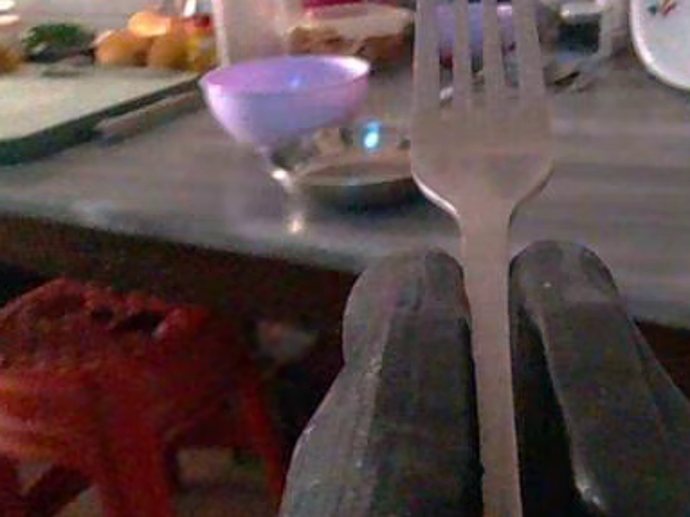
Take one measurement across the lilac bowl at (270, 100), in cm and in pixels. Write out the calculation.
Real size: about 12.1 cm
Opposite edges: (216, 114), (366, 77)
Size in the image = sqrt((366 - 216)^2 + (114 - 77)^2) = 154 px
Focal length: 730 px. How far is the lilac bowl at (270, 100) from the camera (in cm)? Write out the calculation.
Depth = focal length * real size / size in the image = 730 * 12.1 / 154 = 57.4 cm
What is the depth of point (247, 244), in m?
0.46
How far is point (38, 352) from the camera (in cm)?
78.8
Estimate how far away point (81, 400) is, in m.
0.73
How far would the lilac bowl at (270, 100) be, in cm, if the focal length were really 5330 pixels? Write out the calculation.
Depth = focal length * real size / size in the image = 5330 * 12.1 / 154 = 418.8 cm
